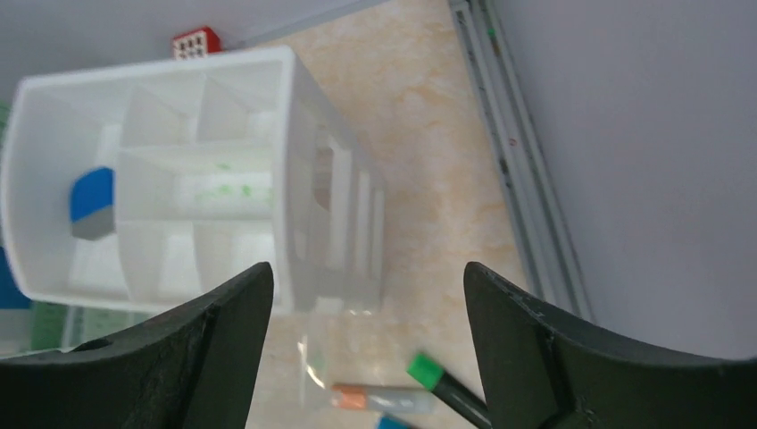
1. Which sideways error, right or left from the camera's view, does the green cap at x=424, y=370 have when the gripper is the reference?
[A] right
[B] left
A
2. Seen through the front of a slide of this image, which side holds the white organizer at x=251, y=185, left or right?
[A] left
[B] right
A
